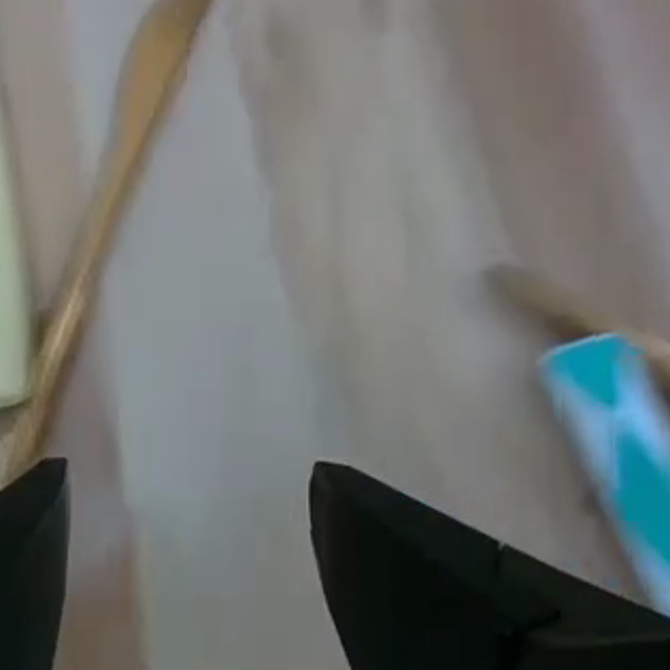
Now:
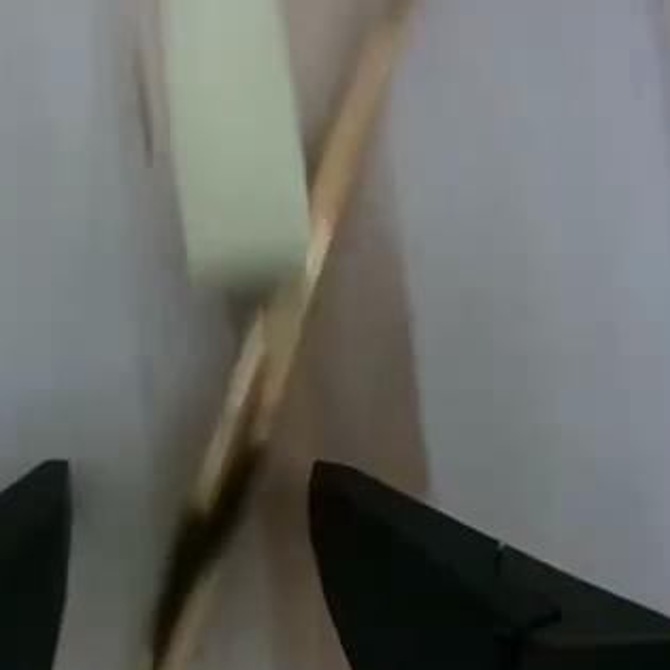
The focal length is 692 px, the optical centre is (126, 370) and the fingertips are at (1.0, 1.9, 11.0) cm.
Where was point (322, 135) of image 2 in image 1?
[49, 315]
